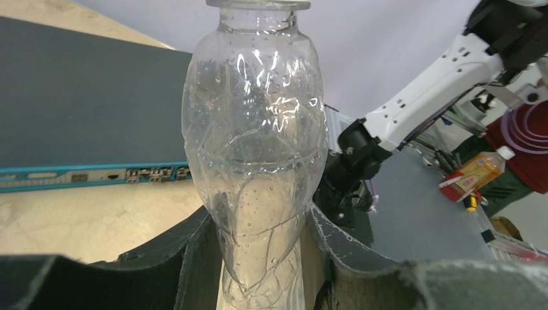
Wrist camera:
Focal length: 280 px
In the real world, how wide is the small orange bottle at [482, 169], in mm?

Best guess: 68 mm.

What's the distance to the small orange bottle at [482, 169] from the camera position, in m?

0.697 m, roughly.

